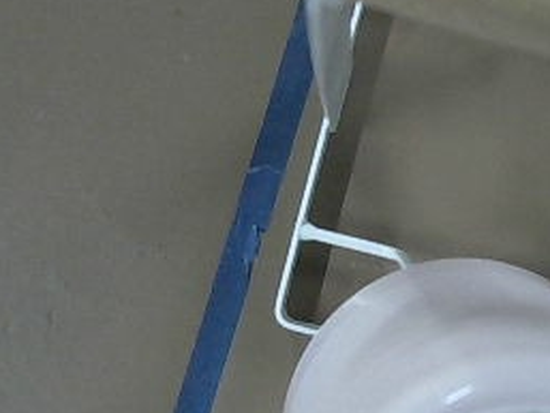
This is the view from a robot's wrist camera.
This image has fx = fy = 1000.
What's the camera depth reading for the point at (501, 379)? Around 5.0 inches.
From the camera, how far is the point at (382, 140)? Around 11.2 inches.
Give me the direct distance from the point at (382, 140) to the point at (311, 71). Around 1.1 inches.
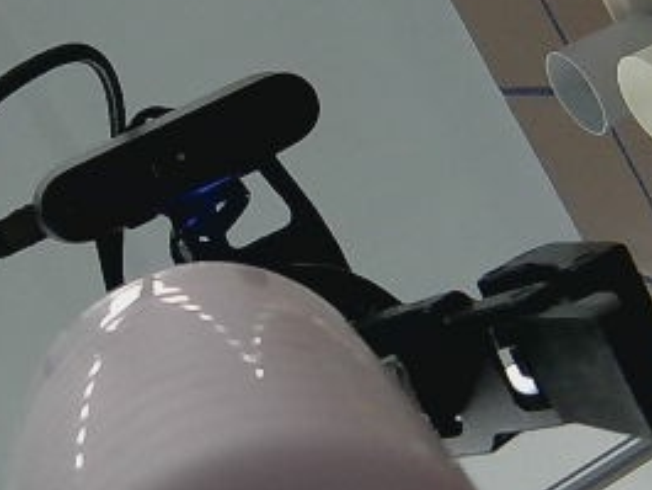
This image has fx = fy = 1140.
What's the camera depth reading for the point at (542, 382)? Around 10.4 inches.
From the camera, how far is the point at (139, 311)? Around 6.8 inches.
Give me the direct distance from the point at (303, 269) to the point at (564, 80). Around 27.3 inches.
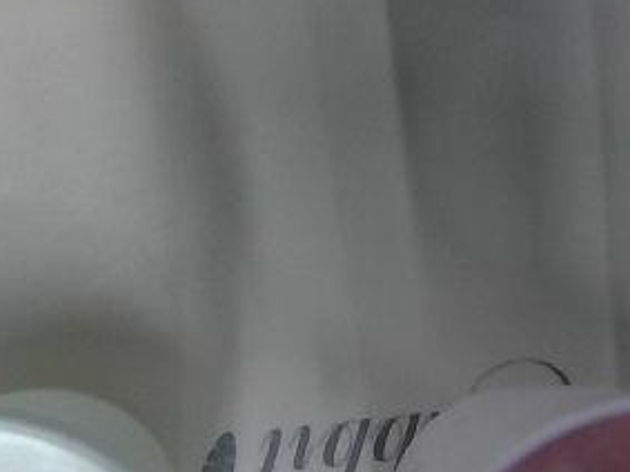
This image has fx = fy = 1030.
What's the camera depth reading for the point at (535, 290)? Around 9.3 inches.
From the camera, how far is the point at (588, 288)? Around 9.3 inches.
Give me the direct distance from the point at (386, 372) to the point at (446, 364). Around 0.5 inches.
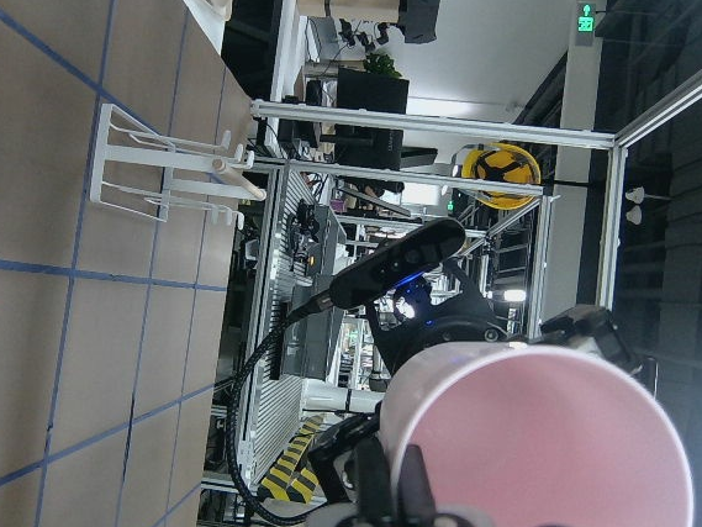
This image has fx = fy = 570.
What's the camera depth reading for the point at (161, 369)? Around 41.7 inches.
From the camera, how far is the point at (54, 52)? Around 25.1 inches.
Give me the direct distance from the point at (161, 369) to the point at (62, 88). Around 22.4 inches.
